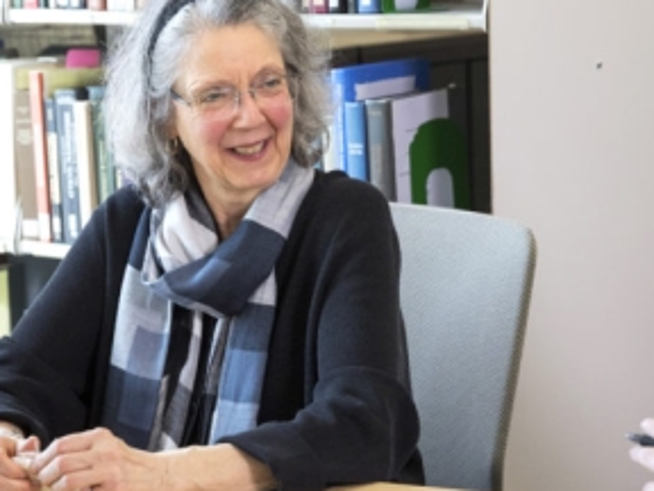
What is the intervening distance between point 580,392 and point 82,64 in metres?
1.15

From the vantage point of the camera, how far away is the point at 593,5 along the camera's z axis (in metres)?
2.57

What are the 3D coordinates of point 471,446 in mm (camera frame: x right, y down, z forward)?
(184, 257, 2127)

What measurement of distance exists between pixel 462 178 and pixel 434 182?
86 millimetres

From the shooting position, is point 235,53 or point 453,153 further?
point 453,153

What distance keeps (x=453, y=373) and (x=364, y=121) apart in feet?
2.20

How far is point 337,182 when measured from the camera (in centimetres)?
213

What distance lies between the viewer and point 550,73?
2.60 meters

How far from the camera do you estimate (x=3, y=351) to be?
210 cm

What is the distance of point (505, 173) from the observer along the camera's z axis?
2.65m

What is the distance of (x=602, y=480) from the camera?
2693 mm

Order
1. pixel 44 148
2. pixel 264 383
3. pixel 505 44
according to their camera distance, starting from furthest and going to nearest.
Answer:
pixel 44 148 > pixel 505 44 > pixel 264 383

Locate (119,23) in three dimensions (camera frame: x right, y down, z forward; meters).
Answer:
(-0.38, -0.40, 3.00)

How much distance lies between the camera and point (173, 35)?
2131mm

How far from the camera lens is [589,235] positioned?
2.66 m

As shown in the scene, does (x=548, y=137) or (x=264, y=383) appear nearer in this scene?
(x=264, y=383)

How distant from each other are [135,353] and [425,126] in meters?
0.83

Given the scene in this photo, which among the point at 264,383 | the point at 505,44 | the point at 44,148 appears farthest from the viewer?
the point at 44,148

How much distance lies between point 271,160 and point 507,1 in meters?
0.63

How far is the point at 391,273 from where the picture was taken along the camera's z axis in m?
2.03

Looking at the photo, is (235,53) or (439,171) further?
(439,171)

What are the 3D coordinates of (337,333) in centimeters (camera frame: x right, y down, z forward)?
(1, 10, 197)

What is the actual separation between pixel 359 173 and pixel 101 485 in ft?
3.76
